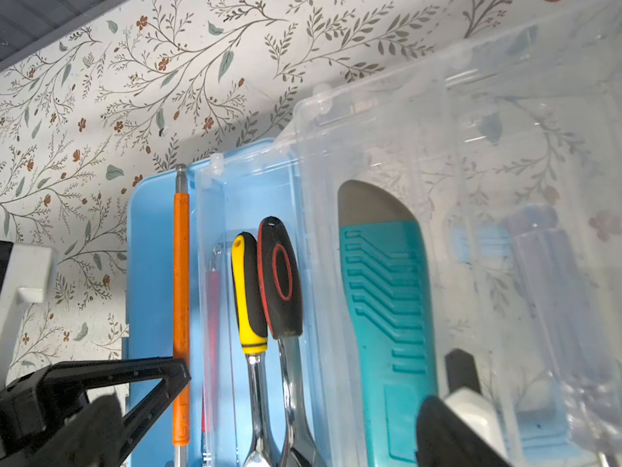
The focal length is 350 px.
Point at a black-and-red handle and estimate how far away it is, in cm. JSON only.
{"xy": [277, 257], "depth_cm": 19.7}
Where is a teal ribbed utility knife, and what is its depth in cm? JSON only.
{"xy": [383, 250], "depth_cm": 14.0}
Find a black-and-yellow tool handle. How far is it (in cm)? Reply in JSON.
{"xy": [253, 330], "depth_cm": 19.9}
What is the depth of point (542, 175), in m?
0.22
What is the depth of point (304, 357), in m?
0.20
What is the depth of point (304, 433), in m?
0.18
